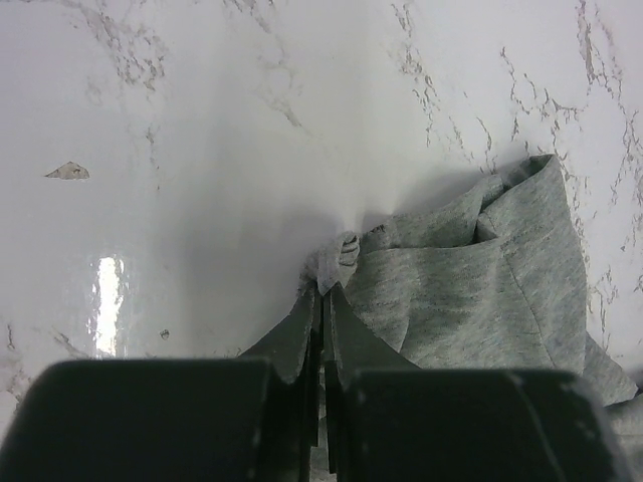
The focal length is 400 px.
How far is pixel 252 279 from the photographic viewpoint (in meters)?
0.15

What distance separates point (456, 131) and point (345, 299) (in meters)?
0.10

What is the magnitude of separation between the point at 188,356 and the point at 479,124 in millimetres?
153

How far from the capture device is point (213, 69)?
5.32 inches

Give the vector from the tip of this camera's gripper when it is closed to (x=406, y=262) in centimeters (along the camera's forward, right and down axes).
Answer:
(0.8, 3.3, -1.1)

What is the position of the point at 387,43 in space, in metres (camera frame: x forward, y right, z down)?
(0.155, 0.024, -0.079)

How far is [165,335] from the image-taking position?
13.9cm

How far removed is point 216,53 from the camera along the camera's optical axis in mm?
135

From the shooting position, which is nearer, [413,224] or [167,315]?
[167,315]

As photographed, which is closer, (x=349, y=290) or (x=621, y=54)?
(x=349, y=290)

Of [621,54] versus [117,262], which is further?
[621,54]

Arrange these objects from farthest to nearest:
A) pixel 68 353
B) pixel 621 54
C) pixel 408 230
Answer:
pixel 621 54, pixel 408 230, pixel 68 353

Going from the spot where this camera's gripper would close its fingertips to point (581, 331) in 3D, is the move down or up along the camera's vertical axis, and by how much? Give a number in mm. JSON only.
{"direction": "down", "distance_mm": 24}

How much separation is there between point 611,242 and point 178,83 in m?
0.22

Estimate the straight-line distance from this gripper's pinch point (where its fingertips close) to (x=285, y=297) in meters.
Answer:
0.01

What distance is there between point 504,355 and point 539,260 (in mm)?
46

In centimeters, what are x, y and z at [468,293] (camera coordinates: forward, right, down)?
(16.5, 5.9, 2.1)

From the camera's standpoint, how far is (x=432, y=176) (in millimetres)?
167

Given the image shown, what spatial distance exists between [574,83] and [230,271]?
0.18 meters

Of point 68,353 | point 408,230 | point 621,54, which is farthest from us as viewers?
point 621,54

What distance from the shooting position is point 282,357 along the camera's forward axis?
8.0 centimetres

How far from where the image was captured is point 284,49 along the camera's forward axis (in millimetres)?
142

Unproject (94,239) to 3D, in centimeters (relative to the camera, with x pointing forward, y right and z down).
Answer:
(12.9, -7.6, -0.1)

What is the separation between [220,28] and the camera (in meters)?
0.13

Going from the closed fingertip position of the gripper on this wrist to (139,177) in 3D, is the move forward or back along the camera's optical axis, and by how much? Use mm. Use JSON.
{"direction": "back", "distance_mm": 18}

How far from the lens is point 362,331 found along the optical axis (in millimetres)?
96

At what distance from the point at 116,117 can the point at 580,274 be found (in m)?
0.20
